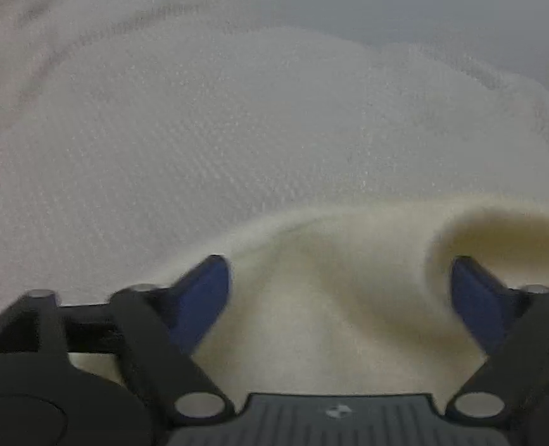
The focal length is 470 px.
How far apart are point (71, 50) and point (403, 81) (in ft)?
0.905

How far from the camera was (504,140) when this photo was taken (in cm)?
31.1

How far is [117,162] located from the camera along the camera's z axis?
266mm

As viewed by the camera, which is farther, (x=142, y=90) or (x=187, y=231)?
(x=142, y=90)

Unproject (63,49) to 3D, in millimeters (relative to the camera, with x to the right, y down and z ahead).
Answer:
(-179, -135, 345)

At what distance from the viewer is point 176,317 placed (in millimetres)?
109

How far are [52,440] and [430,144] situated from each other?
0.293 metres

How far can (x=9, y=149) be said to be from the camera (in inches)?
10.28

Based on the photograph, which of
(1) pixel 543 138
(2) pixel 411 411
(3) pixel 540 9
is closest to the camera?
(2) pixel 411 411

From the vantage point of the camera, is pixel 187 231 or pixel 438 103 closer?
pixel 187 231

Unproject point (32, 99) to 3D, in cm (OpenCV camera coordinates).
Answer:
(-17.5, -8.0, 29.7)

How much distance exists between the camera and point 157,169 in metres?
0.265

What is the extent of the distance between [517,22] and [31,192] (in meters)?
0.712

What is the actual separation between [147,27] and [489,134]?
0.303 m

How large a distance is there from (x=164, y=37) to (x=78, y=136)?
146 mm

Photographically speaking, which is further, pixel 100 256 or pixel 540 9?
pixel 540 9

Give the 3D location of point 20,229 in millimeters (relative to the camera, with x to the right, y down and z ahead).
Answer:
(-135, 8, 224)

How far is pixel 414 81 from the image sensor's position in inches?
14.16

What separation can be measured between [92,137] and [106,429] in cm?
25.0

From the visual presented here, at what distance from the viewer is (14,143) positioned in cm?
26.4

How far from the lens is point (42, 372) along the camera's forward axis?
0.068 metres

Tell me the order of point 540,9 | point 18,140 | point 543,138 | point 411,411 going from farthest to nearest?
point 540,9
point 543,138
point 18,140
point 411,411

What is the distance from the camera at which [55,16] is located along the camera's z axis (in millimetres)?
381
